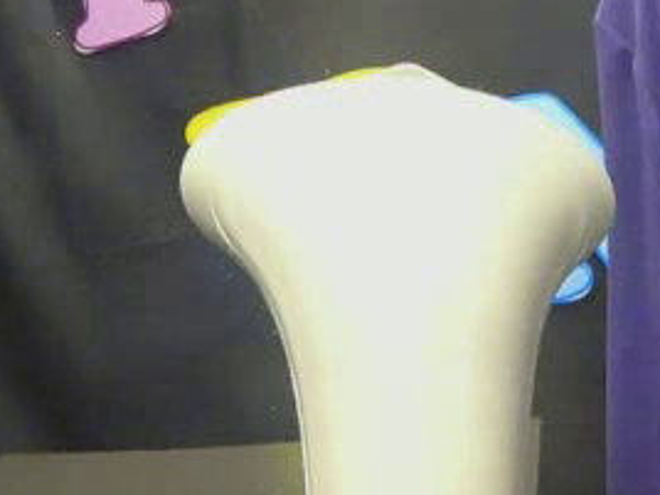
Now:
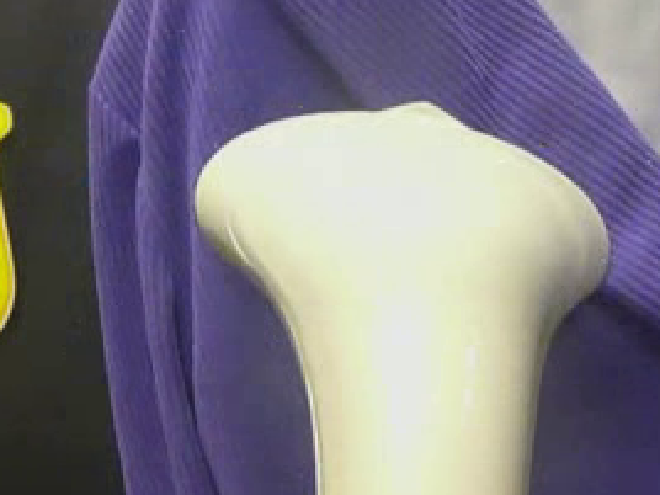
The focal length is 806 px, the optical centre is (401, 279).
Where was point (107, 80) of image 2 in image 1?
[609, 17]
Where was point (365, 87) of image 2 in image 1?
out of view
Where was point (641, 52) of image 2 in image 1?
out of view
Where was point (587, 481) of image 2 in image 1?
out of view
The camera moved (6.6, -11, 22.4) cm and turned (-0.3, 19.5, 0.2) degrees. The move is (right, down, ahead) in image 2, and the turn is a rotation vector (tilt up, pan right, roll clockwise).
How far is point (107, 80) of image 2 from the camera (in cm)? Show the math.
Same point in image 1: (609, 17)
Lens distortion: too large to triangulate
Estimated depth ≈ 25.4 cm
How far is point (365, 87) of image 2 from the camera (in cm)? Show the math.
Same point in image 1: out of view, so can't triangulate
Estimated depth ≈ 20.9 cm
